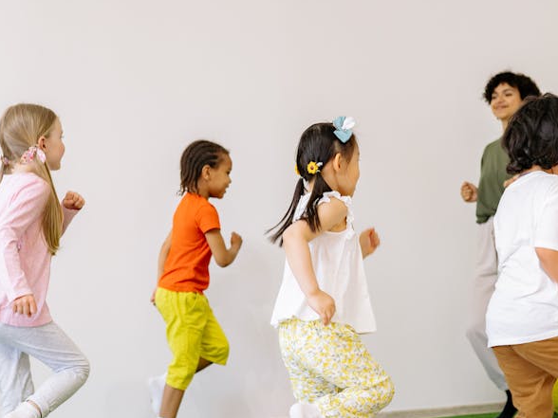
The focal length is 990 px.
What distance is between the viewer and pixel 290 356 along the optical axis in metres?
2.64

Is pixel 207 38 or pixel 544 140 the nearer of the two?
pixel 544 140

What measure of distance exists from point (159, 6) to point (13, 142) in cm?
163

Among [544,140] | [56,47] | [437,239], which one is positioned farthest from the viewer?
[437,239]

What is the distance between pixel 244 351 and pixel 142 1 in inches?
64.3

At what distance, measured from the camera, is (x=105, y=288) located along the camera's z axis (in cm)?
428

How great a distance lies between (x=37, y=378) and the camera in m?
4.17

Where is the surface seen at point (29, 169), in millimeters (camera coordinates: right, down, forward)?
(-730, -116, 2952)

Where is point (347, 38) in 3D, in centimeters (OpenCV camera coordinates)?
(34, -84, 490)

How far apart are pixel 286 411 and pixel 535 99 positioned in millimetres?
2463

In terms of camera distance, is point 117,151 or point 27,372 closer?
point 27,372

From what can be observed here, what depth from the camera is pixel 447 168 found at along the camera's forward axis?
202 inches

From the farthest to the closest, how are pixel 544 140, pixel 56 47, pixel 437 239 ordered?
pixel 437 239, pixel 56 47, pixel 544 140

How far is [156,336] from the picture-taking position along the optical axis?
14.3 ft

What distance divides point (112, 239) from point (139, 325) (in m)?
0.39

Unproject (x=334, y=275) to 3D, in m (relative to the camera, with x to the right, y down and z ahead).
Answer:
(0.15, 0.18, 2.68)

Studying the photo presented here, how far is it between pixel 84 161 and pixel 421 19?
195 cm

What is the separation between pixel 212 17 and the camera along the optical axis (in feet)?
15.0

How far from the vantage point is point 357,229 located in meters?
4.86

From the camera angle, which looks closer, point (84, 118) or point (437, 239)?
point (84, 118)

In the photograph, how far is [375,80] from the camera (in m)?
4.96

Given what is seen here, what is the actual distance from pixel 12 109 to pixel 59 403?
888 millimetres

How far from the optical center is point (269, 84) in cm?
469
